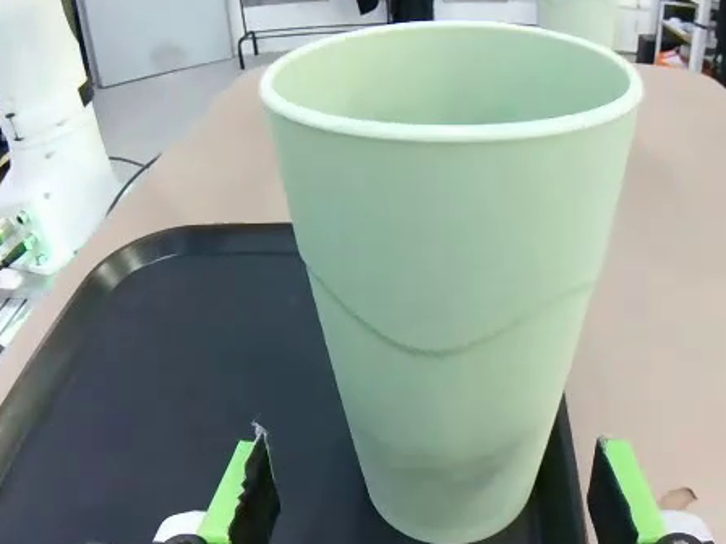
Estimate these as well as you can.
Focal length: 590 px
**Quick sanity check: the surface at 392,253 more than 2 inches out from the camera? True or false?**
true

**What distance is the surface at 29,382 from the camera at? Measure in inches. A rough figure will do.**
around 11 inches

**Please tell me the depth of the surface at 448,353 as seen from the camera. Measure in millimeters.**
around 125 millimeters

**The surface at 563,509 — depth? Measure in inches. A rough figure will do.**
around 7 inches

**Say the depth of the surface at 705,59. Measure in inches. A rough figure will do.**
around 93 inches

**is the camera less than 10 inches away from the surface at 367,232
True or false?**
true

